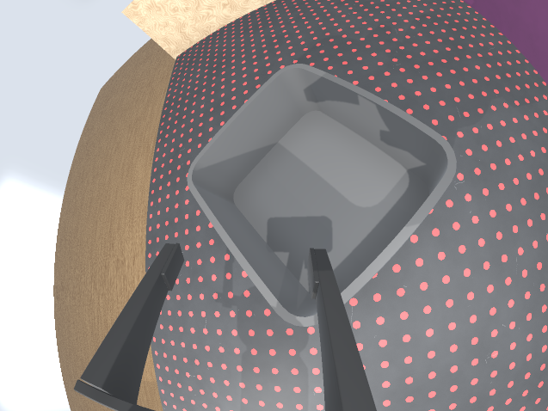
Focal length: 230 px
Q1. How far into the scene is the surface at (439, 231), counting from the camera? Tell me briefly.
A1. Looks like 20.2 centimeters.

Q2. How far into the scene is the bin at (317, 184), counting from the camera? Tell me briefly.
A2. Looks like 27.5 centimeters.

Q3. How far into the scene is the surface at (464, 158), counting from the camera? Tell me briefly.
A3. Looks like 20.5 centimeters.

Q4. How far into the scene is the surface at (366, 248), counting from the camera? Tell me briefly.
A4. Looks like 23.0 centimeters.

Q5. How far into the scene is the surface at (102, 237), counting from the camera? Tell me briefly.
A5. Looks like 183.5 centimeters.

